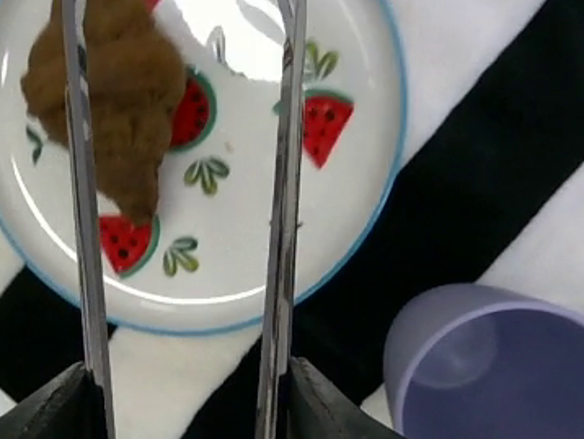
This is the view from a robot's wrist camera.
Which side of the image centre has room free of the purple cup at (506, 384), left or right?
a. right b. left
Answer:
b.
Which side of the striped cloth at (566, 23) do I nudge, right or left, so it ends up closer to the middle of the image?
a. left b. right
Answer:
b.
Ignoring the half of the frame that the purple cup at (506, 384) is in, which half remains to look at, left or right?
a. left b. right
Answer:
a.
